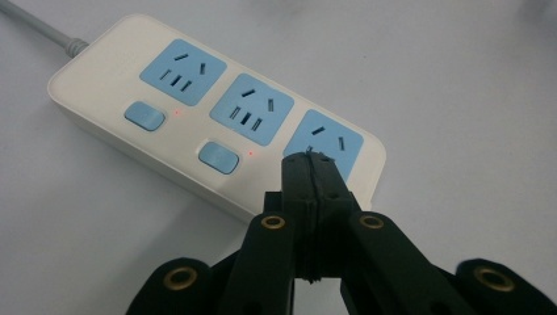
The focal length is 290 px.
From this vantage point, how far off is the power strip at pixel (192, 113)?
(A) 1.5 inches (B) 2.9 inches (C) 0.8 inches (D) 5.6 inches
(D) 5.6 inches
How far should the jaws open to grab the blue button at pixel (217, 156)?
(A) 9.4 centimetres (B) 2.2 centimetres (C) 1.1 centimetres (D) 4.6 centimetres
(C) 1.1 centimetres
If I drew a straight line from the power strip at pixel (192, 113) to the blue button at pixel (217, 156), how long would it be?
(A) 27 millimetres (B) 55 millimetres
(A) 27 millimetres
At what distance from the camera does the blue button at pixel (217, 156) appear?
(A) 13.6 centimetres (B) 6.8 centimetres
(A) 13.6 centimetres
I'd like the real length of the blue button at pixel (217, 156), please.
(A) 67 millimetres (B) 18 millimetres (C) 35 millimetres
(B) 18 millimetres
